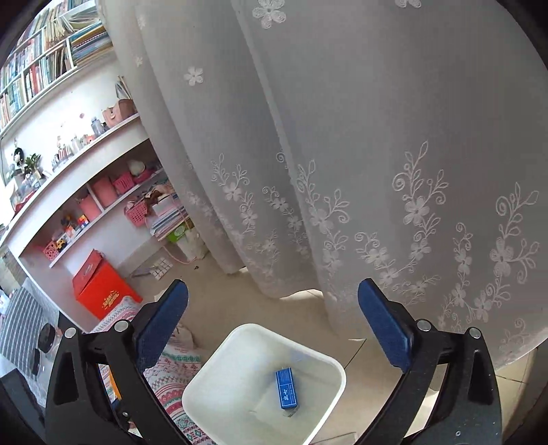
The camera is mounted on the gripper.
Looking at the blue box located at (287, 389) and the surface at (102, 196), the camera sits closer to the blue box located at (287, 389).
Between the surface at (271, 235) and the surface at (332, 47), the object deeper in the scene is the surface at (271, 235).
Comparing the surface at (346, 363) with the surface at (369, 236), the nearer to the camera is the surface at (369, 236).
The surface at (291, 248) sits 524 millimetres from the camera.
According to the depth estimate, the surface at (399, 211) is 211 millimetres from the camera.
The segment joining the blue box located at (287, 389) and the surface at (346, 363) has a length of 168 millimetres.
